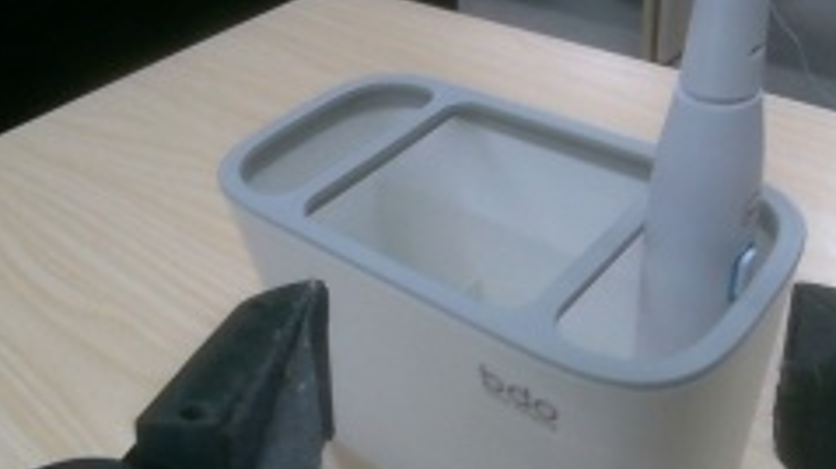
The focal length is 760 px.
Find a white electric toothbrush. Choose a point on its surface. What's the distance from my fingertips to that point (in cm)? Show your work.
Where the fingertips would meet: pixel (544, 324), depth: about 11.2 cm
White electric toothbrush: pixel (711, 148), depth: about 14.6 cm
Forward = object depth - fingertip depth = 14.6 - 11.2 = 3.4 cm
Right of the fingertips: about 3.5 cm
Down from the fingertips: about -3.2 cm
Total distance = sqrt(forward^2 + right^2 + down^2) = sqrt(3.4^2 + 3.5^2 + (-3.2)^2) = 5.8 cm
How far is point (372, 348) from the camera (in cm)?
19.9
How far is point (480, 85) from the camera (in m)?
0.465
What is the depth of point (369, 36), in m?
0.531
